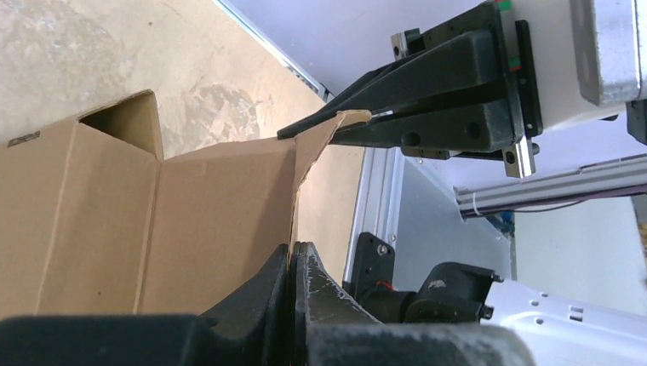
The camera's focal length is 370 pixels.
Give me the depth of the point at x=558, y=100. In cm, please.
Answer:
Roughly 15.3 cm
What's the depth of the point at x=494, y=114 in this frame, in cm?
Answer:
Roughly 15.4 cm
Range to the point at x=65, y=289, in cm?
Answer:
Roughly 16.4 cm
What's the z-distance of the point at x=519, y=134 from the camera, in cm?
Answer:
Roughly 15.8 cm
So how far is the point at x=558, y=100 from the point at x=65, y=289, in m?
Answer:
Roughly 0.233 m
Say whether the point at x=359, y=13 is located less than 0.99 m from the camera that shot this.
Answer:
Yes
